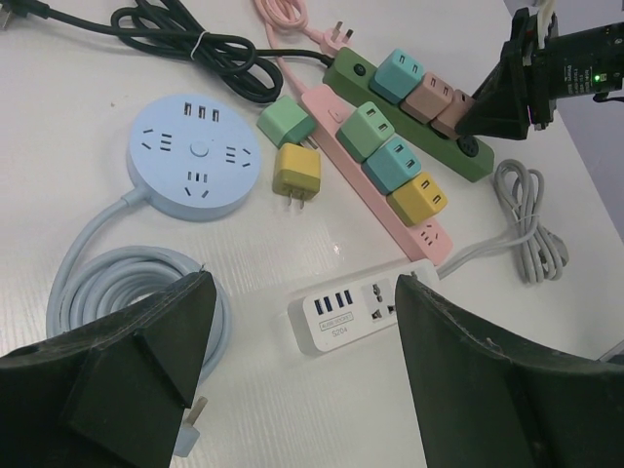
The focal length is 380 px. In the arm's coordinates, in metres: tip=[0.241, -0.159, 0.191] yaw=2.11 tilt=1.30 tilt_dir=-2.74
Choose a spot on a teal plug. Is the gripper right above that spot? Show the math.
Teal plug: pixel (285, 122)
Where the gripper would land: (208, 333)
Gap right in the picture ~ 0.044 m
Gap up in the picture ~ 0.200 m
Picture right, in the arm's axes = (cos(yaw), sin(yaw)) = (cos(2.11), sin(2.11)) = (-0.513, 0.858)
Picture up, in the arm's axes = (-sin(yaw), cos(yaw)) = (-0.858, -0.513)
Move = gap right * picture right + gap up * picture up = 0.044 * (-0.513, 0.858) + 0.200 * (-0.858, -0.513) = (-0.194, -0.065) m
Goal = tip + move = (0.241, -0.159) + (-0.194, -0.065) = (0.047, -0.224) m
Distance to move = sqrt((-0.194)**2 + (-0.065)**2) = 0.205 m
Lined up (within 0.02 m)? 0.205 >= 0.02, so no
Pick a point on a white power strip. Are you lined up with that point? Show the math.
White power strip: pixel (341, 314)
Where the gripper would land: (208, 333)
Gap right in the picture ~ 0.104 m
Gap up in the picture ~ 0.020 m
Picture right, in the arm's axes = (cos(yaw), sin(yaw)) = (cos(2.11), sin(2.11)) = (-0.513, 0.858)
Picture up, in the arm's axes = (-sin(yaw), cos(yaw)) = (-0.858, -0.513)
Move = gap right * picture right + gap up * picture up = 0.104 * (-0.513, 0.858) + 0.020 * (-0.858, -0.513) = (-0.071, 0.079) m
Goal = tip + move = (0.241, -0.159) + (-0.071, 0.079) = (0.170, -0.080) m
Distance to move = sqrt((-0.071)**2 + 0.079**2) = 0.106 m
Lined up (within 0.02 m)? 0.106 >= 0.02, so no
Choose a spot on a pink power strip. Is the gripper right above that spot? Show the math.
Pink power strip: pixel (423, 241)
Where the gripper would land: (208, 333)
Gap right in the picture ~ 0.205 m
Gap up in the picture ~ 0.106 m
Picture right, in the arm's axes = (cos(yaw), sin(yaw)) = (cos(2.11), sin(2.11)) = (-0.513, 0.858)
Picture up, in the arm's axes = (-sin(yaw), cos(yaw)) = (-0.858, -0.513)
Move = gap right * picture right + gap up * picture up = 0.205 * (-0.513, 0.858) + 0.106 * (-0.858, -0.513) = (-0.196, 0.122) m
Goal = tip + move = (0.241, -0.159) + (-0.196, 0.122) = (0.045, -0.037) m
Distance to move = sqrt((-0.196)**2 + 0.122**2) = 0.231 m
Lined up (within 0.02 m)? 0.231 >= 0.02, so no
